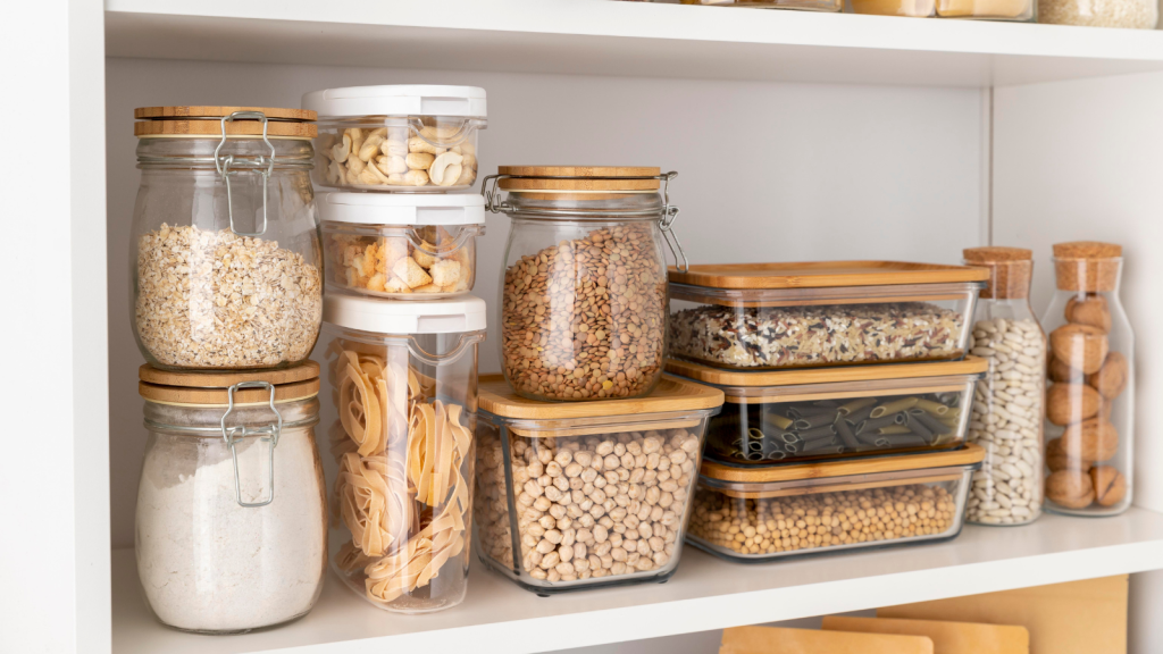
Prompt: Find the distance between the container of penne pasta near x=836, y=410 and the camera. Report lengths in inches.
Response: 42.0in

